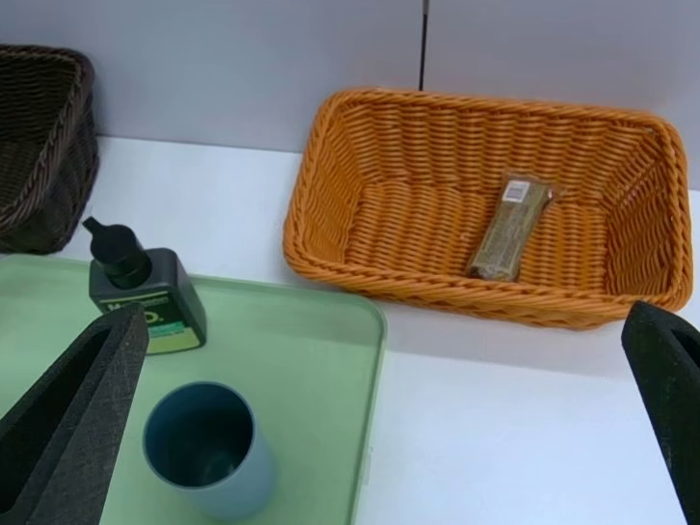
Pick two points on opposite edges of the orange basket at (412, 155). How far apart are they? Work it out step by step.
True span ~ 29.8 cm
Edge pixels: (293, 193), (690, 226)
Span in pixels = sqrt((690 - 293)**2 + (226 - 193)**2) = 398 px
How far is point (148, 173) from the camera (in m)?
0.65
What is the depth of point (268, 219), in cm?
60.4
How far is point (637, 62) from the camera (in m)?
0.48
